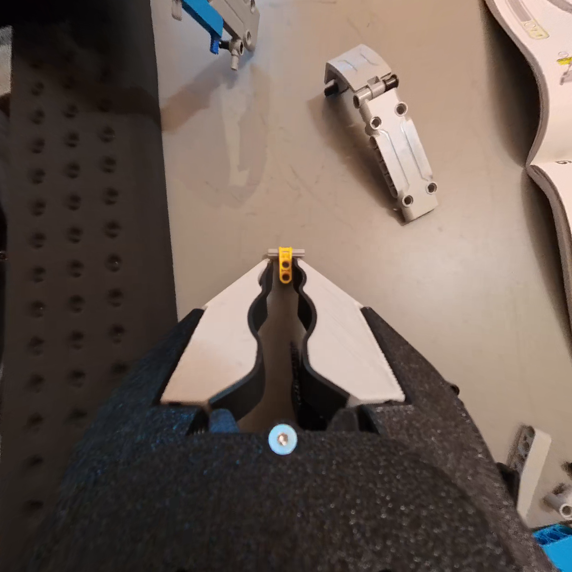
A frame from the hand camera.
3D dist pixel [82, 374] to pixel [62, 329] ... 2.9 centimeters.
viewer distance to pixel [482, 371] ... 14.1 centimeters.
lens-to-pixel [403, 292] distance ... 15.0 centimeters.
depth reading for pixel [399, 254] ... 15.3 centimeters.
